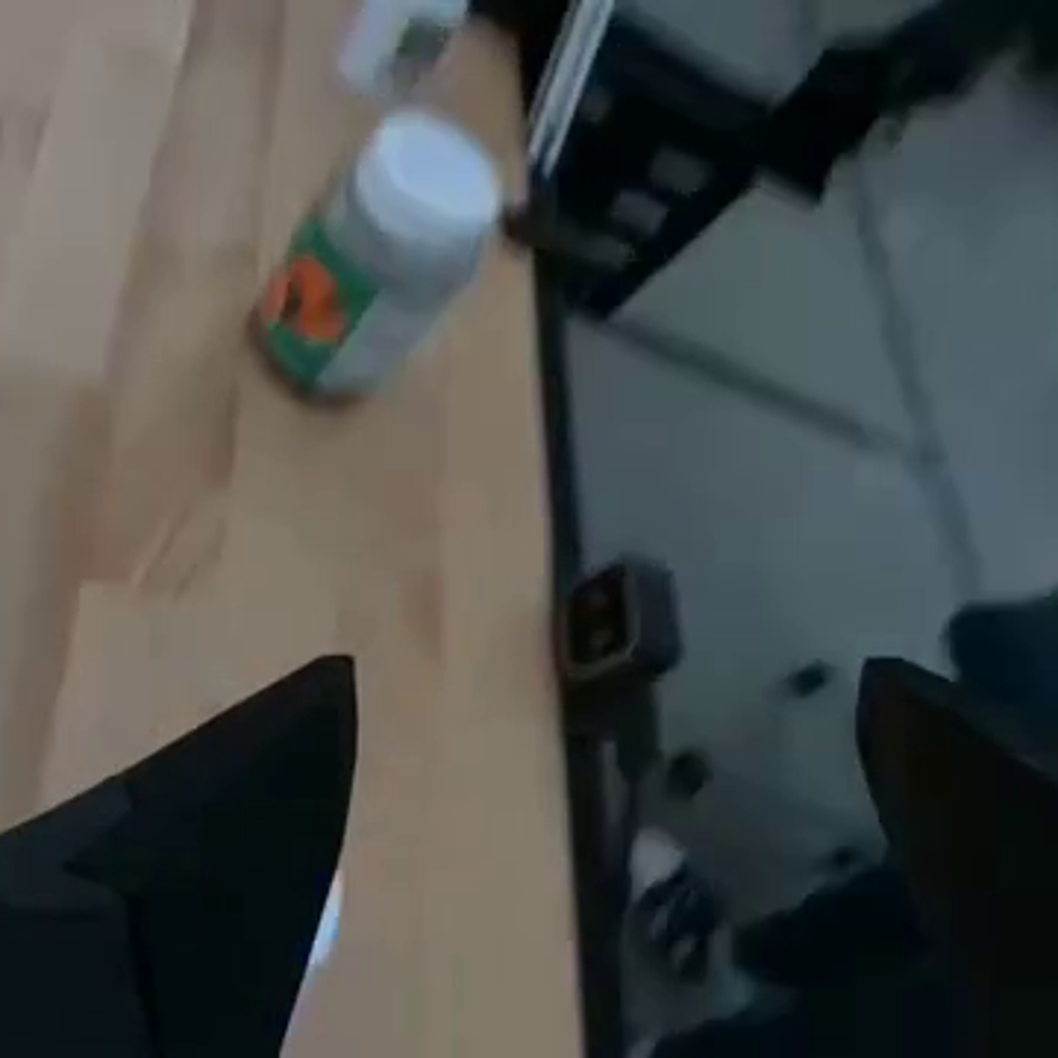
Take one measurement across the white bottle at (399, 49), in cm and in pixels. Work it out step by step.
Physical size ~ 5.4 cm
Edge pixels: (342, 49), (445, 49)
Size in pixels = 445 - 342 = 103 px
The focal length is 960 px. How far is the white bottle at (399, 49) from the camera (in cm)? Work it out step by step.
Depth = focal length * physical size / size in pixels = 960 * 5.4 / 103 = 50.3 cm
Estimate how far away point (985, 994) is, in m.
0.083
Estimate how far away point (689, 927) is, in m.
1.331
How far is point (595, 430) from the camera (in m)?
1.801
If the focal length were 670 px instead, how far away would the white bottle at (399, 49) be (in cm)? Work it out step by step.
Depth = focal length * physical size / size in pixels = 670 * 5.4 / 103 = 35.1 cm
